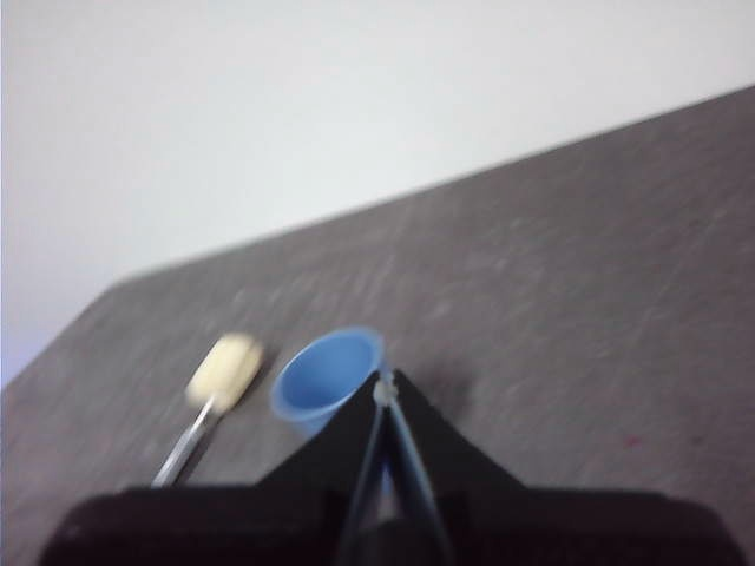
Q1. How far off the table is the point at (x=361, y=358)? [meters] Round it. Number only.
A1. 0.08

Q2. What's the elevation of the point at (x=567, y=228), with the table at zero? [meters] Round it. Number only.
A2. 0.00

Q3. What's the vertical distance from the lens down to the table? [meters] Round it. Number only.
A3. 0.32

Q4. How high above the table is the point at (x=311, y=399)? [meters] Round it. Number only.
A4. 0.08

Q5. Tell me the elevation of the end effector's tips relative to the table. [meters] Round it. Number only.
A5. 0.23

